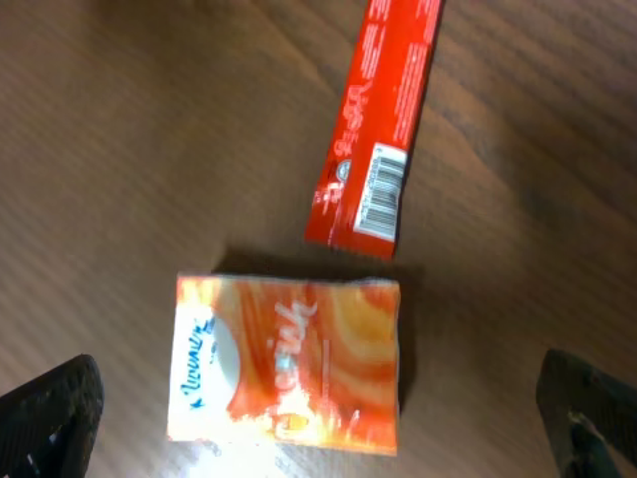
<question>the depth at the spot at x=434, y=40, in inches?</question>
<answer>It's 6.9in away.</answer>
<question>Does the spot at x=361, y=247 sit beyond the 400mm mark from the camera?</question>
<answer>No.</answer>
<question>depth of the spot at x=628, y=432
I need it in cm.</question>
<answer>Approximately 6.3cm.</answer>
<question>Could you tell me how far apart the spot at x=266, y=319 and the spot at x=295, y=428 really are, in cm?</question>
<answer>Looks like 3.3cm.</answer>
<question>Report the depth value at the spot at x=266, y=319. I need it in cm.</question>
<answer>13.3cm from the camera.</answer>
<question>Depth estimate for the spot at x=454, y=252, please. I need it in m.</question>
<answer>Maybe 0.161m.</answer>
